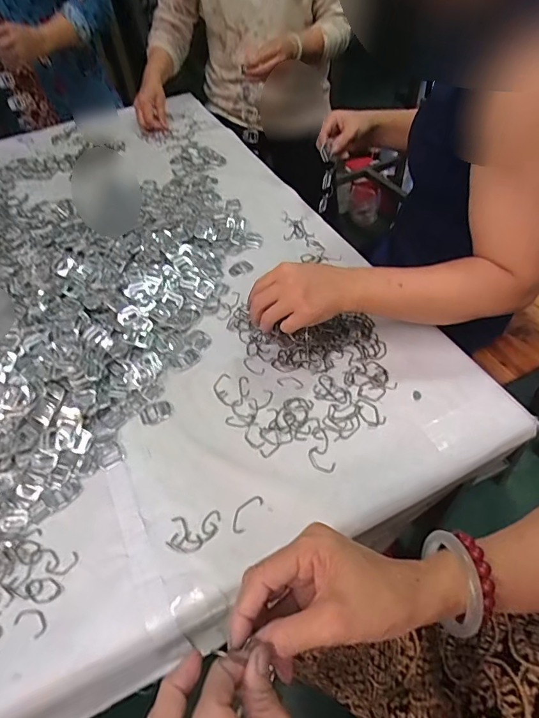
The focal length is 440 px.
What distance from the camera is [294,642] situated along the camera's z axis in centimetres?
24.8

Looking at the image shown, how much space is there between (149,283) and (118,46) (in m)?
1.16

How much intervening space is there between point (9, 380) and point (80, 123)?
102.5 centimetres

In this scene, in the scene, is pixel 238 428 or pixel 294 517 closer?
pixel 294 517

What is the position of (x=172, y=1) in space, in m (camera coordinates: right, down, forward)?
(-0.215, -0.789, 0.979)

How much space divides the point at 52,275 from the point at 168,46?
2.399ft

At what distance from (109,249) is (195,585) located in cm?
48.8

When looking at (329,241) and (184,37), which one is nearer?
(329,241)

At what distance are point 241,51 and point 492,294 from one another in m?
0.86

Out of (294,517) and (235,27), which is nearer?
(294,517)

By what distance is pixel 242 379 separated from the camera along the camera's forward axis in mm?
582

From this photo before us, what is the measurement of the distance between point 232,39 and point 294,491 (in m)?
1.01

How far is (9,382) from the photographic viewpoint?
0.53 m

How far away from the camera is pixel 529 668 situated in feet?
1.06

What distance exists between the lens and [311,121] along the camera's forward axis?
1149mm

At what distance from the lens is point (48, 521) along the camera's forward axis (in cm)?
47.4

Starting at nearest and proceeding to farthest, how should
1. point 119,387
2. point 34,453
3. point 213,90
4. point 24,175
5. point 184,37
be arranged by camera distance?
point 34,453, point 119,387, point 24,175, point 184,37, point 213,90

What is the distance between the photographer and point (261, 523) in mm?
461

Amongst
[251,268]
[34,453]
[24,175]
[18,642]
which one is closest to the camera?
[18,642]

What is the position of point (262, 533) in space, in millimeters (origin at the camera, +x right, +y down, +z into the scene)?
(-8, 179, 456)

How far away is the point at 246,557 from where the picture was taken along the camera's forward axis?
0.44m

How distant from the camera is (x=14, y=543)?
460mm

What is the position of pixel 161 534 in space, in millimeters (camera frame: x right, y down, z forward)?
(-112, 181, 459)
